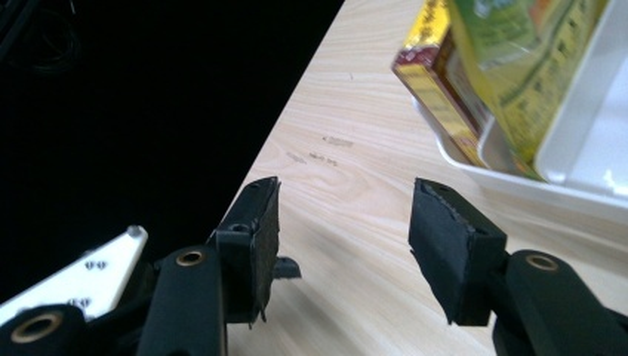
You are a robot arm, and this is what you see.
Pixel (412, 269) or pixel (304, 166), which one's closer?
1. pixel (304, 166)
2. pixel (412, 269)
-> 2
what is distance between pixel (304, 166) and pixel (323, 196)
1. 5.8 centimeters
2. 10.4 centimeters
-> 1
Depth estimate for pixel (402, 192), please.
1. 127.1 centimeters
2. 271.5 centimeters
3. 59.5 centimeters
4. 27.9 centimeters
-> 4
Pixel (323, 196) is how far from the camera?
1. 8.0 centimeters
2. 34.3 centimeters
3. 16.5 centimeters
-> 2
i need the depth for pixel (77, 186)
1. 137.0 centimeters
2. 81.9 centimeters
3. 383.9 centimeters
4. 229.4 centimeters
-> 2
